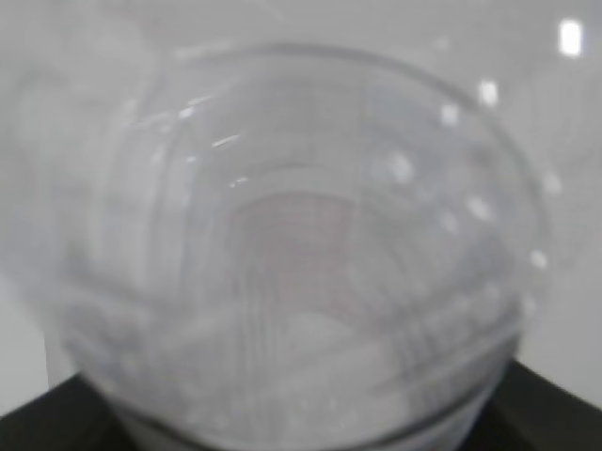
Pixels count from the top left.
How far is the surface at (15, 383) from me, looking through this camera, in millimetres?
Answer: 372 mm
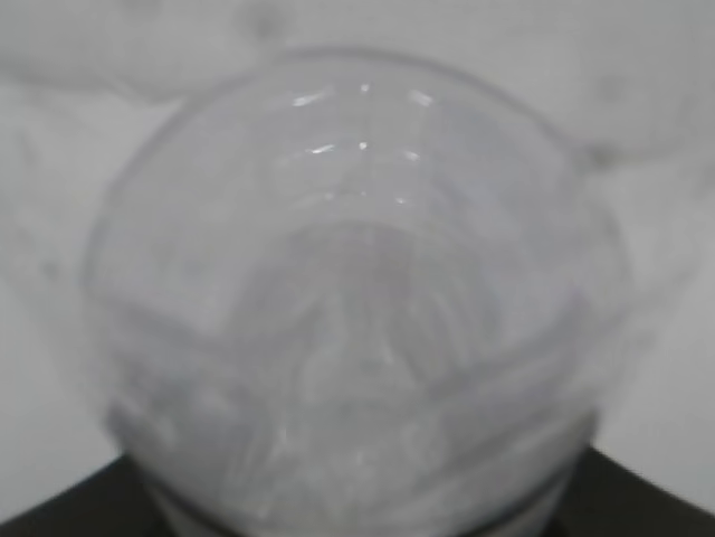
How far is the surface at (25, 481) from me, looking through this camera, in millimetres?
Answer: 180 mm
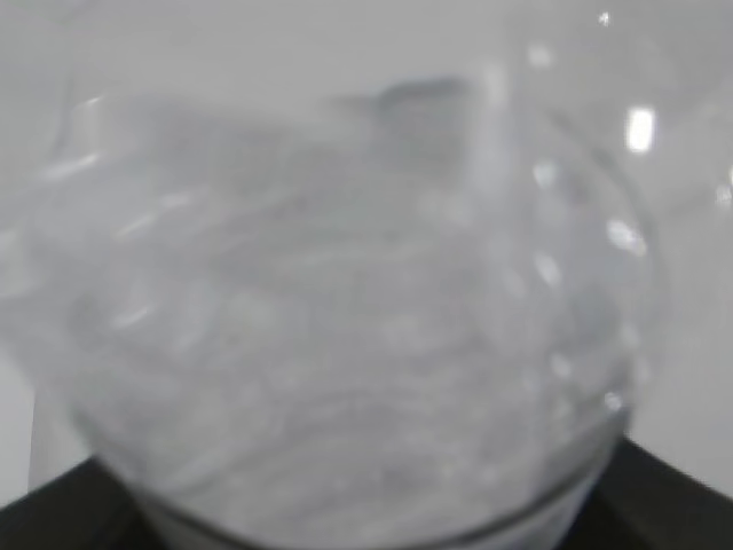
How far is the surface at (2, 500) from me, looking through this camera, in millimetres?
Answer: 359 mm
